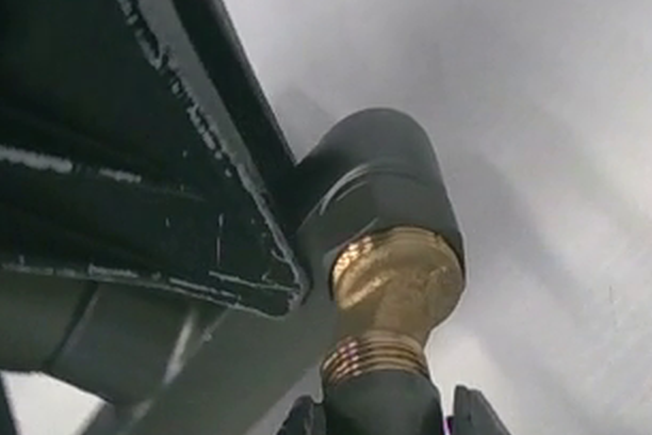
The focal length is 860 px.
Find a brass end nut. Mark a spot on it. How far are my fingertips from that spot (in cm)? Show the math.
Where the fingertips would meet: at (389, 402), depth ~ 14.9 cm
Brass end nut: at (395, 291), depth ~ 15.9 cm
Forward = object depth - fingertip depth = 15.9 - 14.9 = 1.0 cm
Right of the fingertips ~ 0.1 cm
Down from the fingertips ~ -1.9 cm
Straight-line distance = sqrt(forward**2 + right**2 + down**2) = sqrt(1.0**2 + 0.1**2 + (-1.9)**2) = 2.1 cm
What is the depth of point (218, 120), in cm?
16.2
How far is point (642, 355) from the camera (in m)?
0.199
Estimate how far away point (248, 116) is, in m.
0.191
